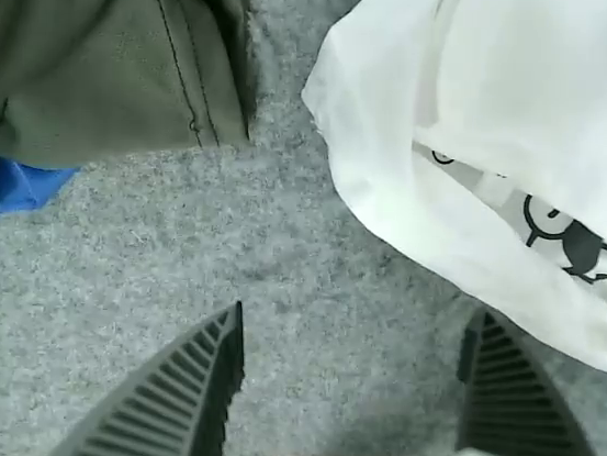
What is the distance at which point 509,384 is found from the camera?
0.320ft

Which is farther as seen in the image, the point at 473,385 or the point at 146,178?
the point at 146,178

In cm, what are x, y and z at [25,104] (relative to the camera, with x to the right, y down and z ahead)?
(-7.7, -3.4, 13.6)

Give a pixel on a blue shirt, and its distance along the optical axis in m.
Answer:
[2, 177], 0.161 m

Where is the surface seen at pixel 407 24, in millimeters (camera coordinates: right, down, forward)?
(32, -63, 159)

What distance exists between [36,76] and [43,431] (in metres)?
0.16

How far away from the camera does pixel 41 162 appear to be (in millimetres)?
154

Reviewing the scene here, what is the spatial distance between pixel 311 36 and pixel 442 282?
10.8cm

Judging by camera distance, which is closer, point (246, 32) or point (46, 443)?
point (246, 32)

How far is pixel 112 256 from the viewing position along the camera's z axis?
0.18m

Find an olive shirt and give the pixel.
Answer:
[69, 64]

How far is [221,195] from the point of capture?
0.590 feet

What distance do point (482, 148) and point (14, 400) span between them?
0.705ft

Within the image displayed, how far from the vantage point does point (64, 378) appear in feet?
0.67

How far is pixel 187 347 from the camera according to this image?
10.7 centimetres

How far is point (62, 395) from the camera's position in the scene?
209 mm

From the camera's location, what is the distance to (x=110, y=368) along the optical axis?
0.21 m

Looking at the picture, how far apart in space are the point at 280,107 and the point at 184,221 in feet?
0.18
